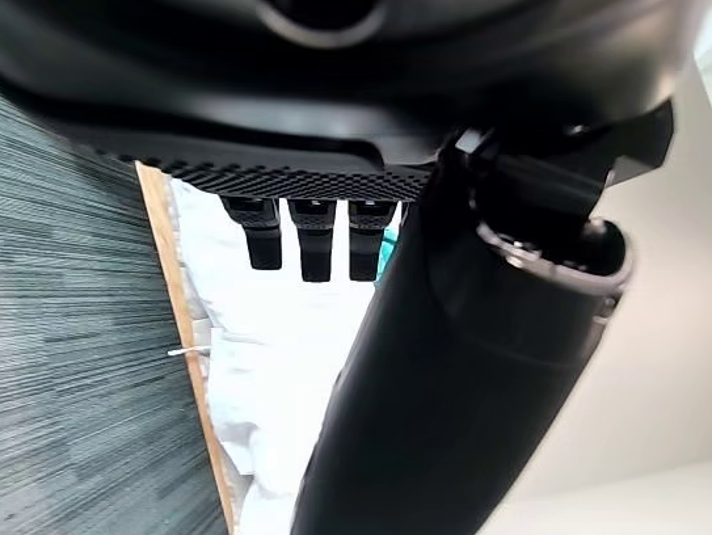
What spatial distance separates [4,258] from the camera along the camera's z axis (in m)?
0.604

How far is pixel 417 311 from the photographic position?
81 millimetres

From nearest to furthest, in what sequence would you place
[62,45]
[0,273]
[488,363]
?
1. [62,45]
2. [488,363]
3. [0,273]

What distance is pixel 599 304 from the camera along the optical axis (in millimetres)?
76

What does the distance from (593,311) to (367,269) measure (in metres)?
0.114

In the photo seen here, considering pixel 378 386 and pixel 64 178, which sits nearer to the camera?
pixel 378 386

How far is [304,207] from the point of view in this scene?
0.151m

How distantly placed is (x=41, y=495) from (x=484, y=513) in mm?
754

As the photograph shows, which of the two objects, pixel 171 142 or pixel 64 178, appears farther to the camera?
pixel 64 178

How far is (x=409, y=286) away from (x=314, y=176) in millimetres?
35

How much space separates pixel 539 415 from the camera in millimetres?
81

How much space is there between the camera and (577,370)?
8.0 cm

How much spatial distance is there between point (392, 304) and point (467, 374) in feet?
0.070

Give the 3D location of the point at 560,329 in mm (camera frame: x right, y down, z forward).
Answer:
(39, 12, 76)

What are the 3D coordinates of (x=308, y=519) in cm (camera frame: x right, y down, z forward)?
(-1.4, 7.3, 11.4)

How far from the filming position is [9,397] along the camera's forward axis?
1.861 feet

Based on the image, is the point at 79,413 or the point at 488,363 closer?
the point at 488,363

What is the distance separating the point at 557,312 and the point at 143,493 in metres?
0.916

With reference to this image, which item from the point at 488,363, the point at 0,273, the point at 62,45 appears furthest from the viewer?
the point at 0,273

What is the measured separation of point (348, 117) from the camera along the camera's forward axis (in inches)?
2.54

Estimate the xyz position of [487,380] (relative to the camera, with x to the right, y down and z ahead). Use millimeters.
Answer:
(26, 22, 77)

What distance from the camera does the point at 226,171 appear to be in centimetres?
8.6

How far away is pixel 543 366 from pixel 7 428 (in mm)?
742
